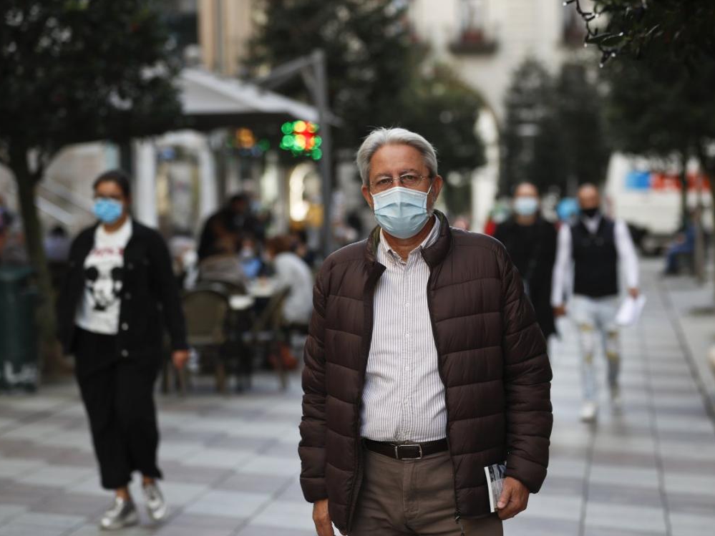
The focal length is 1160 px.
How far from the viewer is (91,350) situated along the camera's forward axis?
6.22m

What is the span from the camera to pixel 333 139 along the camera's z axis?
77.6 feet

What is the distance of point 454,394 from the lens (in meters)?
3.29

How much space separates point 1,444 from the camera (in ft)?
28.1

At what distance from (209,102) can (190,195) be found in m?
16.1

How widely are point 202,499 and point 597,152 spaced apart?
41.2 meters

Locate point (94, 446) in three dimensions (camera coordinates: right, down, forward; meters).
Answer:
(-1.40, 0.95, 6.23)

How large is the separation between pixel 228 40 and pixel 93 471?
86.6 ft

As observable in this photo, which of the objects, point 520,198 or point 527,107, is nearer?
point 520,198

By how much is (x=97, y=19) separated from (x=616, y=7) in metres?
6.95

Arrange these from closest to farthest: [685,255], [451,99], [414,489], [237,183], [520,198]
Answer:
[414,489], [520,198], [685,255], [237,183], [451,99]

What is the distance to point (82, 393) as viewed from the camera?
248 inches

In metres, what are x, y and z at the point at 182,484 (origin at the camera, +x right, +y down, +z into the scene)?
(-1.11, 1.37, 7.36)

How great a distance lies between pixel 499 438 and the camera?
3364 millimetres

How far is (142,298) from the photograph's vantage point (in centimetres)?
628

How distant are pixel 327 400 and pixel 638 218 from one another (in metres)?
34.3

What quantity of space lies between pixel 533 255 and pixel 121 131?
441cm

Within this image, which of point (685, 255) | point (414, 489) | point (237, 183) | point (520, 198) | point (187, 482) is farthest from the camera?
point (237, 183)

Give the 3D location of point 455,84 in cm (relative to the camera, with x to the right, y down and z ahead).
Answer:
(412, -773, 4855)

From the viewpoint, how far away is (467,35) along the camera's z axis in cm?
5141

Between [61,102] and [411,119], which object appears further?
[411,119]

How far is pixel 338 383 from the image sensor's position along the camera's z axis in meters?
3.44

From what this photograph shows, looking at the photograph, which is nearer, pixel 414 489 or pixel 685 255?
pixel 414 489
